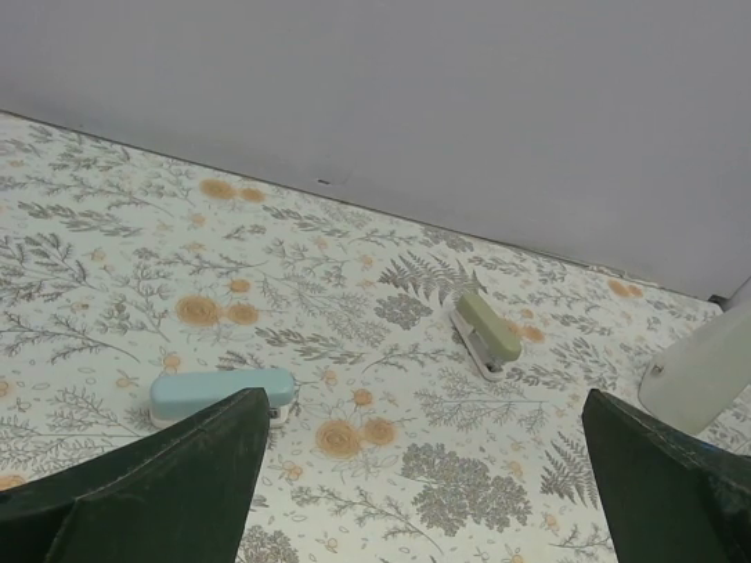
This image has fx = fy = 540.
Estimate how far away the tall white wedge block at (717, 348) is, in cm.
59.8
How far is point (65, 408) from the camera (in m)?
0.399
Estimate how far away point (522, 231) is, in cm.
84.8
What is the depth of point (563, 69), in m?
0.671
